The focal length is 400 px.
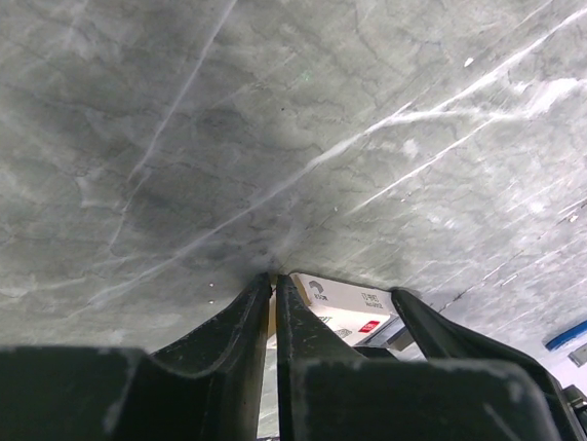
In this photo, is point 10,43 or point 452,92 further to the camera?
point 452,92

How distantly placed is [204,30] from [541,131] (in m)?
0.132

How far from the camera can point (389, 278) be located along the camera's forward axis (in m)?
0.189

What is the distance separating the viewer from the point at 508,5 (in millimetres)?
105

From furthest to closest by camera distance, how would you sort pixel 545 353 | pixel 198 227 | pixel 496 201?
1. pixel 545 353
2. pixel 496 201
3. pixel 198 227

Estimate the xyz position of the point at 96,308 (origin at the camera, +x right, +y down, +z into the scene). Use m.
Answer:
(-0.062, 0.028, 0.124)

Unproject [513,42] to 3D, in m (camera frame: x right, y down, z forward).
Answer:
(0.062, -0.050, 0.115)

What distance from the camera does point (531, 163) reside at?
0.545 ft

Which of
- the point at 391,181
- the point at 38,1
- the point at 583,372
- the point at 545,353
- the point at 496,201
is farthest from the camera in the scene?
the point at 583,372

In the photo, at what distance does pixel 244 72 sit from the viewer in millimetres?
90

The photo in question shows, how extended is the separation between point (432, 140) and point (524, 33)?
37 millimetres

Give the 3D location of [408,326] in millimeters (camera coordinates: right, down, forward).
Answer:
(53, 49, 185)

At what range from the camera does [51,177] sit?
0.088 m

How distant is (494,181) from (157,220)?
13.2 centimetres

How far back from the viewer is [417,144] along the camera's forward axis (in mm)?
129

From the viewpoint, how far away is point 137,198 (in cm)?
10.1

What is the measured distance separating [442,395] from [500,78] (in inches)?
4.68

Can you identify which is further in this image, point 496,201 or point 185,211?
point 496,201

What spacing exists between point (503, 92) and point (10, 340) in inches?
6.75

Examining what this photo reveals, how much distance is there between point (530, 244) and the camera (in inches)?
9.02

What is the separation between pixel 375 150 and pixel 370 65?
0.029 metres

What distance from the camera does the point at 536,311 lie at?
0.347 metres

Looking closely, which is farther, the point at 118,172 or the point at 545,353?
the point at 545,353
